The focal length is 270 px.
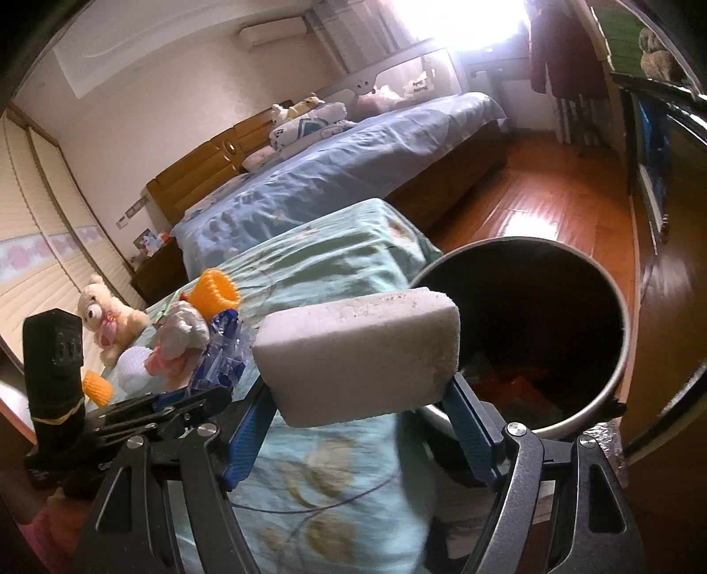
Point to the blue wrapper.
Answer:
(222, 348)

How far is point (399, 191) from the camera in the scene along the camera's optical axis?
0.896 metres

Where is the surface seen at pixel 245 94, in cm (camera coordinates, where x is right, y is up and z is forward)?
(-118.4, 218.6, 203.2)

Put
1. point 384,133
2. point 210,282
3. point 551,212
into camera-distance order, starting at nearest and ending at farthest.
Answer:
point 210,282, point 384,133, point 551,212

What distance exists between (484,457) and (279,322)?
0.086 meters

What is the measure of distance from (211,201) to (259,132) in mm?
1011

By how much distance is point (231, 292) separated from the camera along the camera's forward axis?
1.093 feet

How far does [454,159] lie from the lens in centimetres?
105.0

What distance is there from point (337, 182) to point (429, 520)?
2.528ft

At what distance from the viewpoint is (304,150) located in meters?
1.517

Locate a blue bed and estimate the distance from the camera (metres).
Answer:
(353,168), 0.738 metres

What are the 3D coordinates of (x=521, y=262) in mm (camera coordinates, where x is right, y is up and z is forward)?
(164, 42, 239)

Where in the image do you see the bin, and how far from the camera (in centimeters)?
(522, 240), 23.1 centimeters

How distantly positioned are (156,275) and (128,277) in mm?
281

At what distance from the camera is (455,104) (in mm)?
1024

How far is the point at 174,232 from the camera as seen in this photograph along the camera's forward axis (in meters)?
1.843

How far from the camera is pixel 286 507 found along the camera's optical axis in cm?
12.8

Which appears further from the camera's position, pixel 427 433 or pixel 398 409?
pixel 427 433

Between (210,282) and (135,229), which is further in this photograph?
(135,229)

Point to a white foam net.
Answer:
(134, 366)

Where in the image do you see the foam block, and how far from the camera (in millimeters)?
(358,348), 93 millimeters

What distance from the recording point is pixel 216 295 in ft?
1.007

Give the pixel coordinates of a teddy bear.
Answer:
[105,313]
